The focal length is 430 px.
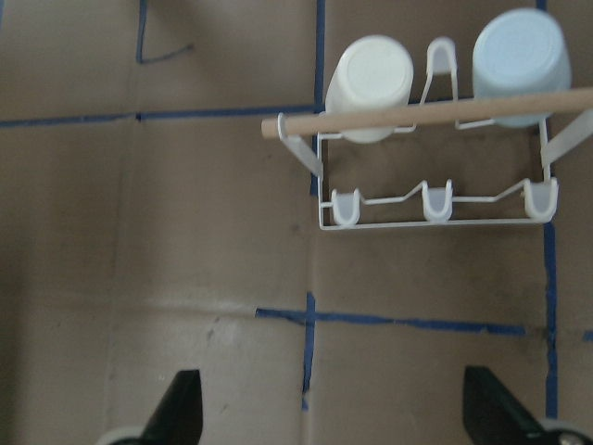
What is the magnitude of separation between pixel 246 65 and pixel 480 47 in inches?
10.90

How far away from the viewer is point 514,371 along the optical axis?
1.395 ft

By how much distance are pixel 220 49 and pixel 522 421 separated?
0.511 m

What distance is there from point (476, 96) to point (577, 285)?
211mm

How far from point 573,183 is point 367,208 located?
0.201 m

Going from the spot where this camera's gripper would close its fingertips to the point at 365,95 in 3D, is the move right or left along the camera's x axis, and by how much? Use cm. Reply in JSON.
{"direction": "right", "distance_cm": 3.9}

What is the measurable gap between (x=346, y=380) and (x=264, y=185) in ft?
0.768

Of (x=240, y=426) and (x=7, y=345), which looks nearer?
(x=240, y=426)

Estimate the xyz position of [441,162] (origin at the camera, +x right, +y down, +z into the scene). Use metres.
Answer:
(0.150, -0.063, 0.451)

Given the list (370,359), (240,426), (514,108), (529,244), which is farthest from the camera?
(240,426)

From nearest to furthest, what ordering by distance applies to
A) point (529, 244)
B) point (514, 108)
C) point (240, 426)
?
point (514, 108)
point (529, 244)
point (240, 426)

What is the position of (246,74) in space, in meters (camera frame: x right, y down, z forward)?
(-0.062, -0.176, 0.513)

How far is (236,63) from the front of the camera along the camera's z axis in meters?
0.517

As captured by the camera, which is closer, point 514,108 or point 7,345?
point 514,108

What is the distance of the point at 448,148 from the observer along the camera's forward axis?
450mm

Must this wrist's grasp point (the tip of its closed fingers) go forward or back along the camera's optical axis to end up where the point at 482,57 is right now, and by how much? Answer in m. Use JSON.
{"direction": "forward", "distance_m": 0.171}

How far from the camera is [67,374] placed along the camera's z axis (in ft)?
1.807

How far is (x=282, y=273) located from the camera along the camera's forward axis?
1.602ft

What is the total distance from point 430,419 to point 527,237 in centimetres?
20.9

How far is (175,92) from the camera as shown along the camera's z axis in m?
0.534

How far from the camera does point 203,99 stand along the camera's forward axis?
1.720ft

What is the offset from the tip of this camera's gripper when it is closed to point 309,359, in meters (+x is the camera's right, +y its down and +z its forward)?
(0.000, 0.093, 0.316)

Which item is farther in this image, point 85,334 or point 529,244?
point 85,334

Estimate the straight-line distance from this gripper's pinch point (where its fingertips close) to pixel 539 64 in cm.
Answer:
28.5

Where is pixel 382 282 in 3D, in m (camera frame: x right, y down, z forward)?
(0.089, 0.064, 0.461)

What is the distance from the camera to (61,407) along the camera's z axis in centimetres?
55.0

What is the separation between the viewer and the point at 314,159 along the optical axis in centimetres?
43.2
